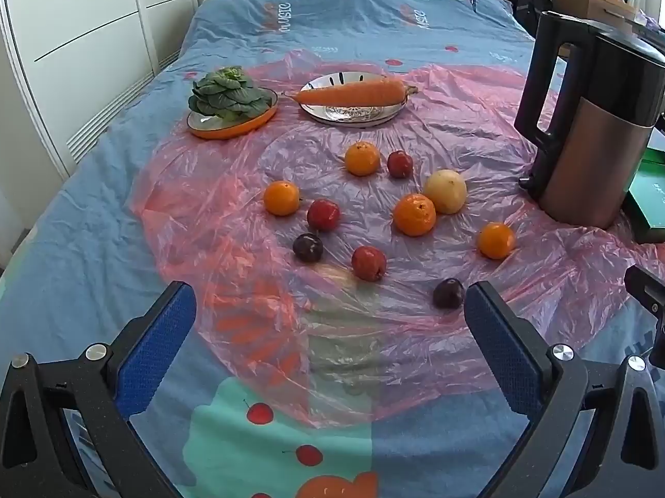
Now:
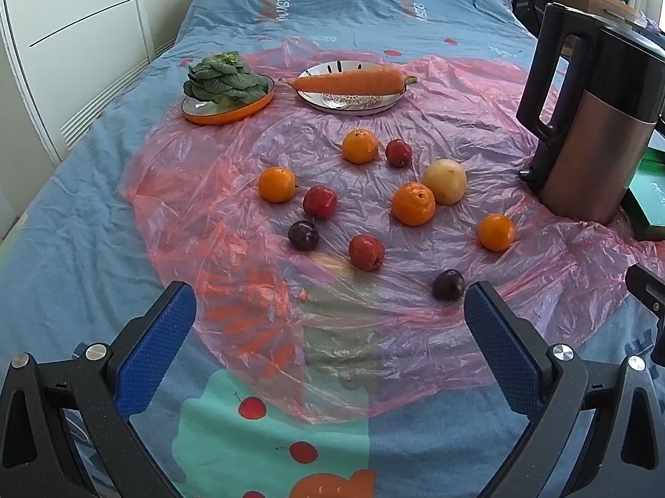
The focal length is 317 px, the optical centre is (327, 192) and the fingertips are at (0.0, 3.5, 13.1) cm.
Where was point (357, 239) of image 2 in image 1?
[359, 251]
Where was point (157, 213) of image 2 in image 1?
[165, 227]
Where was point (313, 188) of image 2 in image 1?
[317, 201]
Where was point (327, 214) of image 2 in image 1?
[331, 227]
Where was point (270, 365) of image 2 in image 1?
[277, 372]
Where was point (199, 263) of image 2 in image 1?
[207, 275]
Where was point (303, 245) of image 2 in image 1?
[308, 257]
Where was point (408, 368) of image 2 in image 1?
[409, 374]
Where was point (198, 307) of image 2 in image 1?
[205, 316]
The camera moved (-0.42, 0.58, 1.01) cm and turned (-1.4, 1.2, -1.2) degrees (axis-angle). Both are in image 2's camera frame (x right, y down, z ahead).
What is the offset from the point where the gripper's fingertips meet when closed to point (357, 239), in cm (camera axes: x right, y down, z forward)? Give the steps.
In image 1: (359, 251)
Lens distortion: small
With the camera's turn undone = (359, 251) rotated by (1.4, -1.2, 1.2) degrees = (351, 244)
Parallax in x = 351 − 357 = -6 px, too small to triangulate
Depth by eye ≈ 28.1 cm
Right of the camera = (x − centre x) × depth ÷ focal length = (357 − 327) × 28.1 ÷ 317 = 2.7 cm
Down from the camera = (y − centre y) × depth ÷ focal length = (239 − 192) × 28.1 ÷ 317 = 4.2 cm
Offset = (right, down, depth) − fingertips = (2.7, 4.2, 28.1) − (0.0, 3.5, 13.1) = (2.7, 0.7, 15.0) cm
Would closing now pinch that exact spot? no
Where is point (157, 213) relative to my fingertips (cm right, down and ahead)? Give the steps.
In image 1: (165, 227)
Lens distortion: too large to triangulate
Depth by eye ≈ 31.5 cm
Right of the camera ≈ -18.9 cm
Down from the camera ≈ 2.3 cm
Offset = (right, down, depth) − fingertips = (-18.9, 2.3, 31.5) − (0.0, 3.5, 13.1) = (-18.9, -1.2, 18.4) cm
Would closing now pinch that exact spot? no
